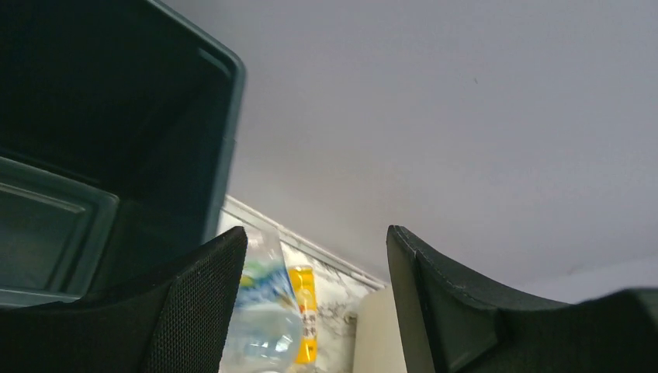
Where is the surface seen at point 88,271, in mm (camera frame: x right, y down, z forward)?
(-342, 113, 467)

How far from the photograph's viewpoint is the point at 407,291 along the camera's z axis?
0.366 feet

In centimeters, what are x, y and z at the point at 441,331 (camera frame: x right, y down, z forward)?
(2.6, 3.3, 7.9)

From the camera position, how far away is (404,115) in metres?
0.473

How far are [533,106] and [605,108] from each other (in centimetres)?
8.7

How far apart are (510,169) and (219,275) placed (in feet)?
1.734

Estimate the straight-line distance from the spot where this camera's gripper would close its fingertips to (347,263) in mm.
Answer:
716

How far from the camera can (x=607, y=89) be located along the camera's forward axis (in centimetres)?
40.5

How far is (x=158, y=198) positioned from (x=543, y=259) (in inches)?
30.38

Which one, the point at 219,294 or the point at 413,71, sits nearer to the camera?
the point at 219,294

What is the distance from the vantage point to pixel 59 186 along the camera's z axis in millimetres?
482

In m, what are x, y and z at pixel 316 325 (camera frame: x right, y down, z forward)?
(-0.032, 0.285, 0.709)

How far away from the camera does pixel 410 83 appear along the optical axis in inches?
16.97

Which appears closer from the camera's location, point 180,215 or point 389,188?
point 180,215

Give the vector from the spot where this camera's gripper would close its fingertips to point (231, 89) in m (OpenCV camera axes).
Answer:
(-0.092, -0.118, 0.184)

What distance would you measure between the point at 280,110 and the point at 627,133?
480 mm

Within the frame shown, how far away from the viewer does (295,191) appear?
2.128ft

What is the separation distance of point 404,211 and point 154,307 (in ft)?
2.005

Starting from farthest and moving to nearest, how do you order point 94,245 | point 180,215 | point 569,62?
point 94,245 > point 569,62 > point 180,215

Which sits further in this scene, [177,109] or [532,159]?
[532,159]

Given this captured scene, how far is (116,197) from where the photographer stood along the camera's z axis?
518 millimetres

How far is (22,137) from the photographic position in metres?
0.433

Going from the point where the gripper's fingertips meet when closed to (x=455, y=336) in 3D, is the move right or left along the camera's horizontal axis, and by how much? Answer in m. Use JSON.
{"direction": "right", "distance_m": 0.033}

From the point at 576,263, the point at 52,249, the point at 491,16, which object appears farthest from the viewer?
the point at 576,263

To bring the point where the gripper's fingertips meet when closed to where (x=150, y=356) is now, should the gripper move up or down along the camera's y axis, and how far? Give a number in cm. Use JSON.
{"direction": "down", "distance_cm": 1.8}

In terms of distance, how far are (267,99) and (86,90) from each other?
8.43 inches

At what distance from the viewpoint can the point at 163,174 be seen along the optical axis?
1.272ft
